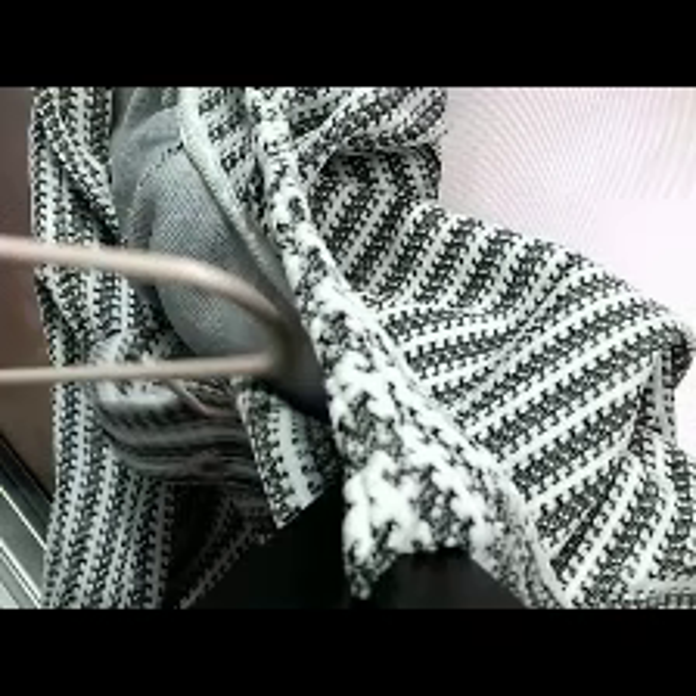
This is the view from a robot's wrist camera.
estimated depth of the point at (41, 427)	48 cm
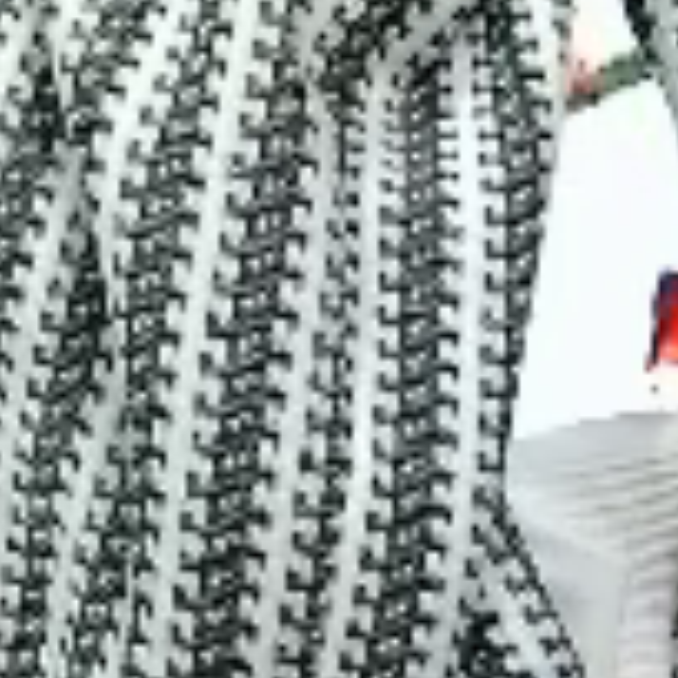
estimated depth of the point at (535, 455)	25 cm
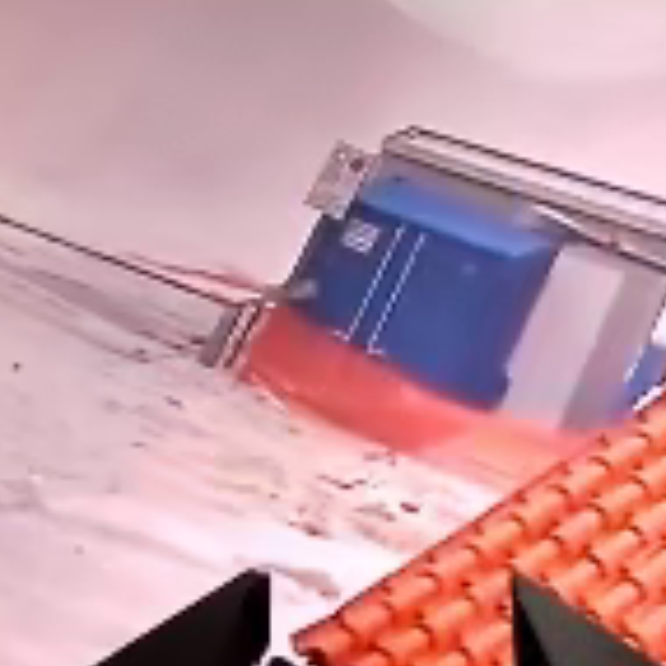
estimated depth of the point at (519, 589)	16 cm
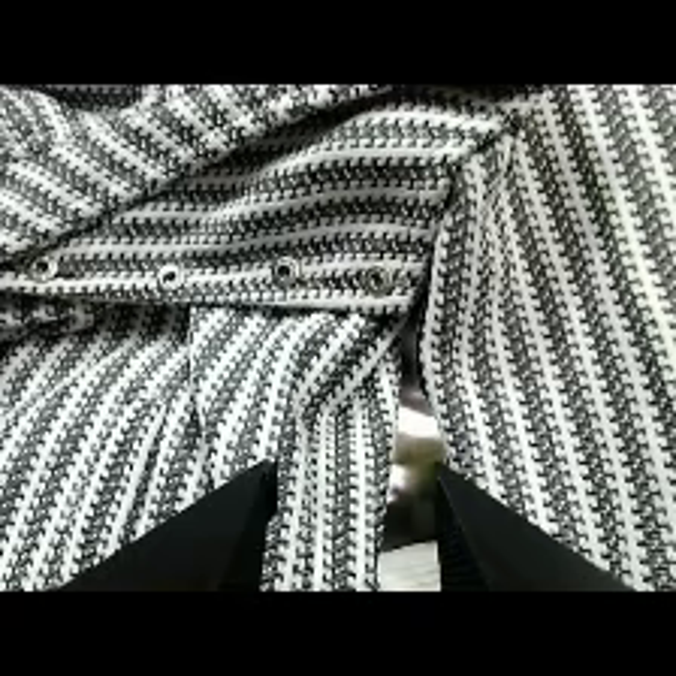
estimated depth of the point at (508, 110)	27 cm
